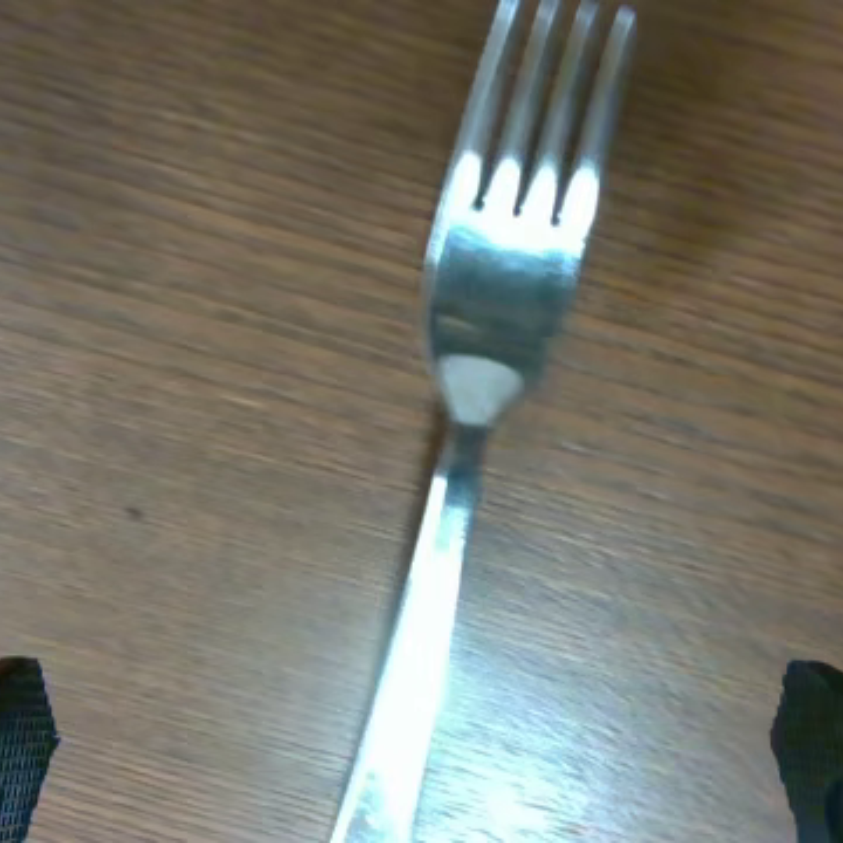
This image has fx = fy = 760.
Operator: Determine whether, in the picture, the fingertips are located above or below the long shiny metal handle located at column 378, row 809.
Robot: above
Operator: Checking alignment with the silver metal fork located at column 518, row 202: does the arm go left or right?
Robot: right
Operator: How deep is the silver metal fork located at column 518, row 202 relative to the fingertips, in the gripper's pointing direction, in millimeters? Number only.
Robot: 66
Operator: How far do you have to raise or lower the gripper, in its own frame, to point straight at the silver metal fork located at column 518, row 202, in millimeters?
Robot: up 50
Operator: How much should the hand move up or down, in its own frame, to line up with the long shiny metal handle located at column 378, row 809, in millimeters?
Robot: down 75
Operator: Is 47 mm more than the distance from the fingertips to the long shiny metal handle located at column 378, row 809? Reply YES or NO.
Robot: NO
